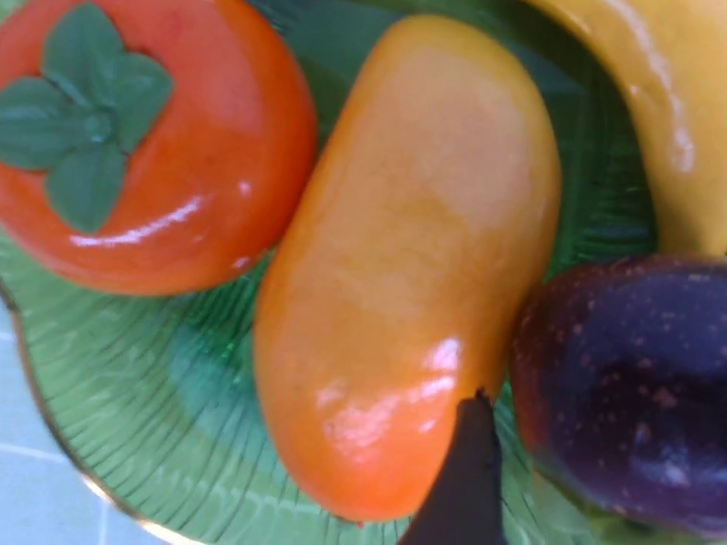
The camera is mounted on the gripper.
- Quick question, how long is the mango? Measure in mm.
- Tip to tip, the mango measures about 104 mm.
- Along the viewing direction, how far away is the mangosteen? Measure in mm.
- Seen from the camera, the mangosteen lies at a depth of 106 mm.
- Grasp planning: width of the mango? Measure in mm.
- In reality, the mango is 51 mm wide.
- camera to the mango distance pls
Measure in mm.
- The z-distance from the camera to the mango is 139 mm.
